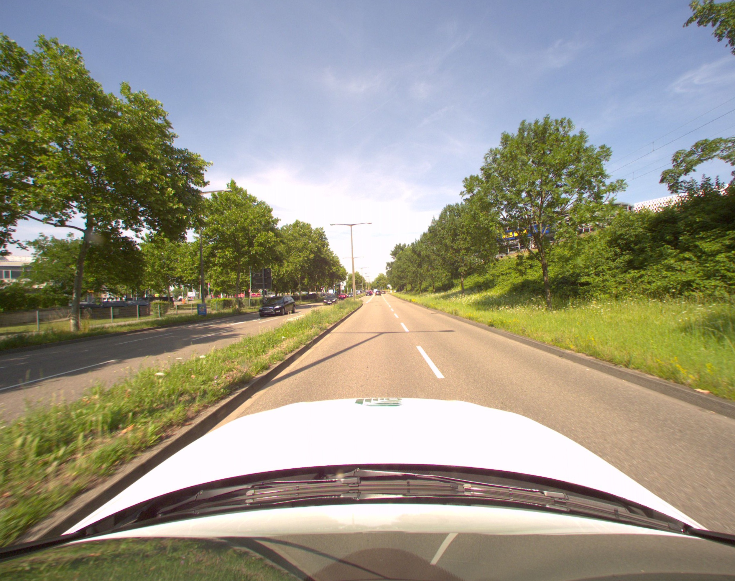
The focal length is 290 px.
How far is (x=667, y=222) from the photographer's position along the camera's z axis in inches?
573

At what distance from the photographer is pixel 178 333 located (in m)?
14.0

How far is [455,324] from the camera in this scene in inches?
509

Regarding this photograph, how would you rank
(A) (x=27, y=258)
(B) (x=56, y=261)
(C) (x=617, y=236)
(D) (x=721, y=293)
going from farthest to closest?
(A) (x=27, y=258) → (B) (x=56, y=261) → (C) (x=617, y=236) → (D) (x=721, y=293)

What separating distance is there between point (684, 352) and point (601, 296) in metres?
10.5

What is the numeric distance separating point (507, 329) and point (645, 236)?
37.1 feet

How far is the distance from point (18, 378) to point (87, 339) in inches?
320

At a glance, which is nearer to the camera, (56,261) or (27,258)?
(56,261)

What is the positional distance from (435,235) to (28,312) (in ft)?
150

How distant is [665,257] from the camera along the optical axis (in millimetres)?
12938

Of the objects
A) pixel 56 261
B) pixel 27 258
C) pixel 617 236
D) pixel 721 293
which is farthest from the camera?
pixel 27 258

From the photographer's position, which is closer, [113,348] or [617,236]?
[113,348]

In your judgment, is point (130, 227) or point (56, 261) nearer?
point (130, 227)

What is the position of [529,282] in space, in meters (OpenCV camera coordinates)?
(11.68, -0.59, 20.30)

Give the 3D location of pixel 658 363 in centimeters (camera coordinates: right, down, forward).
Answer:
(461, 114, 441)

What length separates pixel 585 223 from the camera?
465 inches

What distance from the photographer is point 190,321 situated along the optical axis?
19.9 meters

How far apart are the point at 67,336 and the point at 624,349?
19.3 m

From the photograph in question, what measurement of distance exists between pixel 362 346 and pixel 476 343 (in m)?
3.30

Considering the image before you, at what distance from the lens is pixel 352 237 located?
36.4 metres

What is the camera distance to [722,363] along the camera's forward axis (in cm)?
397

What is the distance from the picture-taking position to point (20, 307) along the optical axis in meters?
33.1

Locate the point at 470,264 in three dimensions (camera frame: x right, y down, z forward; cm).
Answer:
(926, -230, 2554)
